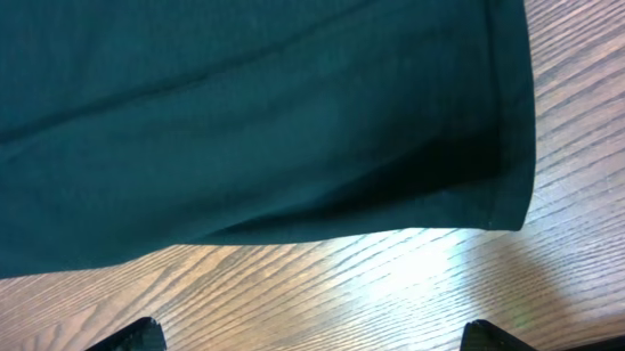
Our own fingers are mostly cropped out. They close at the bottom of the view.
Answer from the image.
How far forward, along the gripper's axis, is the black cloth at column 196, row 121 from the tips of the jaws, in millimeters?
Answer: 182
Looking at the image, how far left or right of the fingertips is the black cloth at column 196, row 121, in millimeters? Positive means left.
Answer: 80
